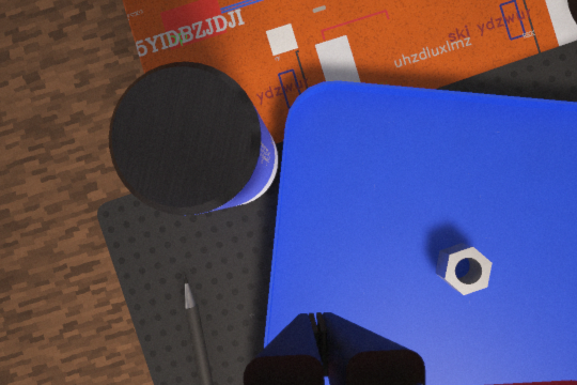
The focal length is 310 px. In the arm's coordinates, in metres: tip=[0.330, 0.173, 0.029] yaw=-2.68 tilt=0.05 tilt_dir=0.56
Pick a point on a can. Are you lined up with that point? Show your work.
Can: pixel (190, 140)
Spot straight below the gripper: (308, 260)
Offset right in the picture ≈ -0.055 m
Offset up in the picture ≈ 0.081 m
Picture right, in the arm's axes = (cos(yaw), sin(yaw)) = (cos(-2.68), sin(-2.68)) = (-0.895, -0.445)
Picture up, in the arm's axes = (-sin(yaw), cos(yaw)) = (0.445, -0.895)
Move = offset right × picture right + offset up × picture up = -0.055 × (-0.895, -0.445) + 0.081 × (0.445, -0.895) = (0.085, -0.048) m
Target = tip + move = (0.330, 0.173) + (0.085, -0.048) = (0.415, 0.125) m
Distance to move = √(0.085² + (-0.048)²) = 0.098 m
Lined up (within 0.02 m)? 0.098 ≥ 0.02, so no
